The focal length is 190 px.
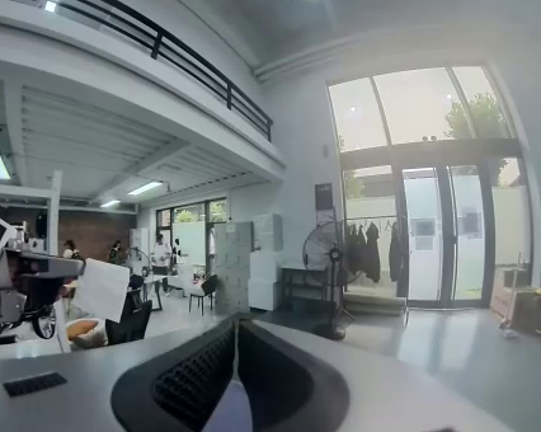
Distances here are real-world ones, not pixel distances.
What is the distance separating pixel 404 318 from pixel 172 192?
224.15 inches

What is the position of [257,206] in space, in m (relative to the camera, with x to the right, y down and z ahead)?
(-0.263, -0.191, 3.827)

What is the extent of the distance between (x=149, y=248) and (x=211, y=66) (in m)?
4.520

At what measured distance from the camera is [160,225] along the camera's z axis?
192.53 inches

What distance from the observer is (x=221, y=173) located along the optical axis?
12.253ft

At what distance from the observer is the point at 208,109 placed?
186.5 centimetres

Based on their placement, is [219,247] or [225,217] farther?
[225,217]

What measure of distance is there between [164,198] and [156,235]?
3.475 ft

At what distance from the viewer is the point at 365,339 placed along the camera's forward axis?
2.081 meters

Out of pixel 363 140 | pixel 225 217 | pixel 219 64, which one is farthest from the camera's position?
pixel 225 217

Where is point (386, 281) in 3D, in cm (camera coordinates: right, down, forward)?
(199.8, 107.9, 298.4)

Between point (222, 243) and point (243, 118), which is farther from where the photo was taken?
point (222, 243)

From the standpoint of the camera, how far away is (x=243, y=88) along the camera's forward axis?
3.215 m

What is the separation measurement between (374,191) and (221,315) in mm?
3570

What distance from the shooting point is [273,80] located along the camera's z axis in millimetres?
3901

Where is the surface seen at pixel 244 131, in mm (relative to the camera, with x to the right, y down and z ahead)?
(-325, -1132, 2428)

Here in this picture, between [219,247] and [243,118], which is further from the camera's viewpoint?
[219,247]

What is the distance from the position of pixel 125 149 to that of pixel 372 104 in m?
4.354

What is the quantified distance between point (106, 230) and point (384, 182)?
6827 mm

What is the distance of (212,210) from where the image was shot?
4.488 metres

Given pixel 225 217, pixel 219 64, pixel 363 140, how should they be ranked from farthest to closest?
pixel 225 217 > pixel 363 140 > pixel 219 64

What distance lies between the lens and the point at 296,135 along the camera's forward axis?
11.833 ft

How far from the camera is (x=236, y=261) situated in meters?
3.459
